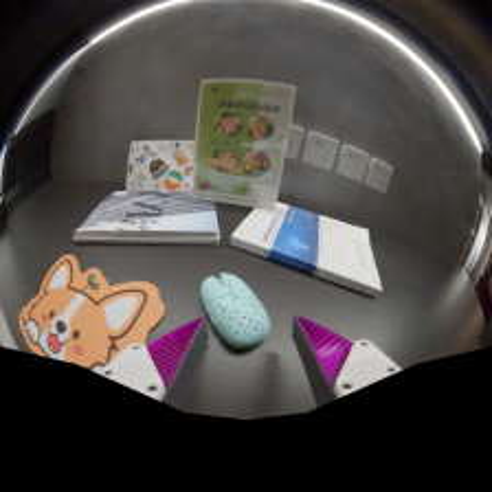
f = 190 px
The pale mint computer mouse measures 5.1 centimetres across.
